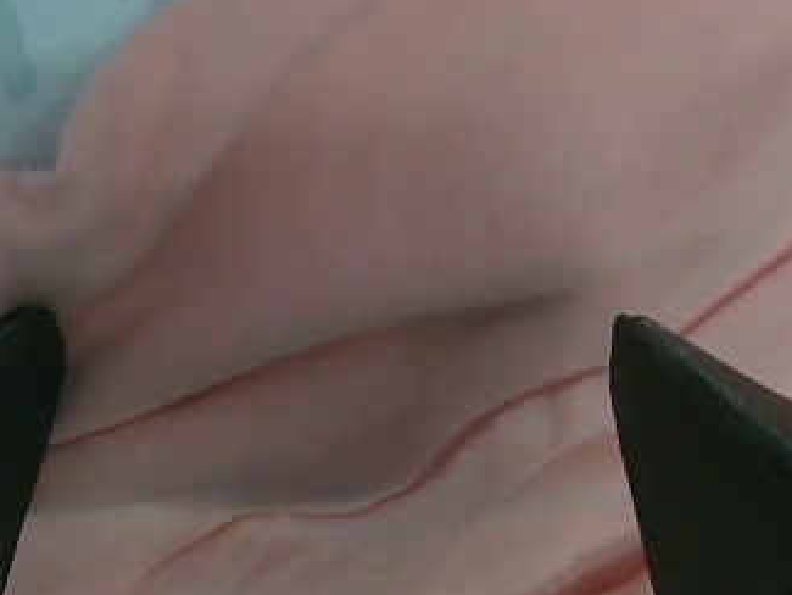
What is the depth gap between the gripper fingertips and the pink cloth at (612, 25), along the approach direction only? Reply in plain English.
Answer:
In the pointing direction, the distance still to close between the jaws and the pink cloth at (612, 25) is 3 cm.
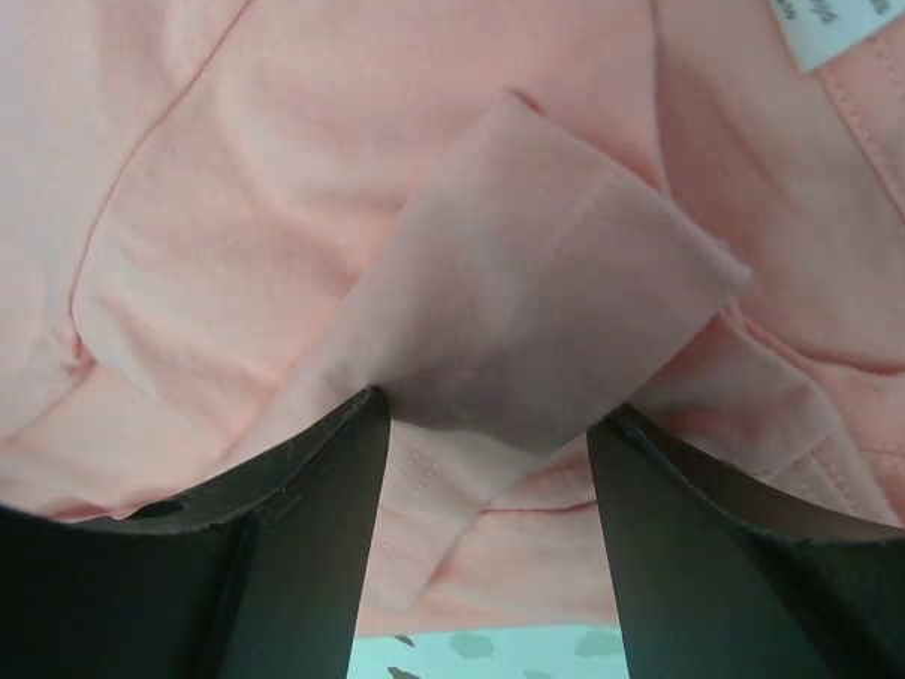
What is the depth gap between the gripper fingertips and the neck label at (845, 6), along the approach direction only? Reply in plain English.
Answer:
In the pointing direction, the distance still to close between the jaws and the neck label at (845, 6) is 3 cm.
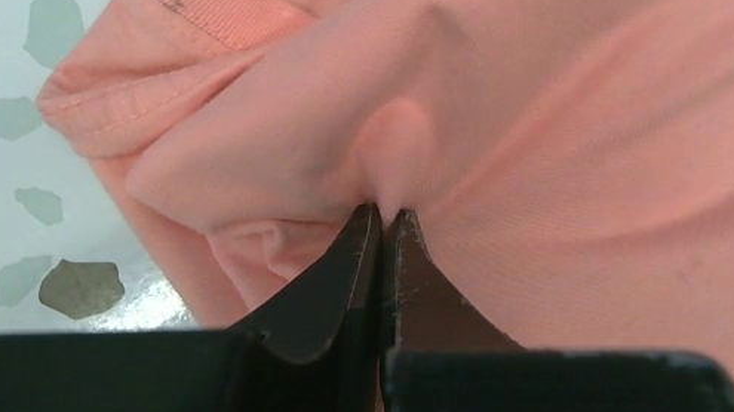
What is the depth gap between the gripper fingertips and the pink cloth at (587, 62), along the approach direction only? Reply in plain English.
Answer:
In the pointing direction, the distance still to close between the jaws and the pink cloth at (587, 62) is 3 cm.
